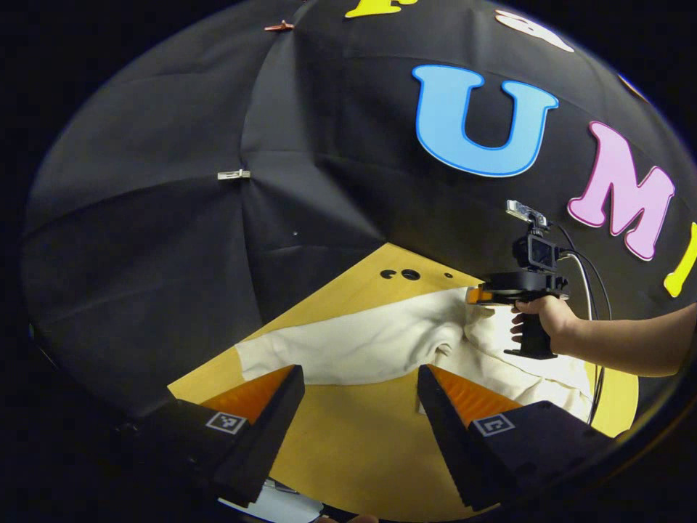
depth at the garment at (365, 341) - 418 mm.
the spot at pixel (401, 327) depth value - 454 mm.
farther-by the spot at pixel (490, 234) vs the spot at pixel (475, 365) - 177 mm.
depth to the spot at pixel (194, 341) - 617 mm.
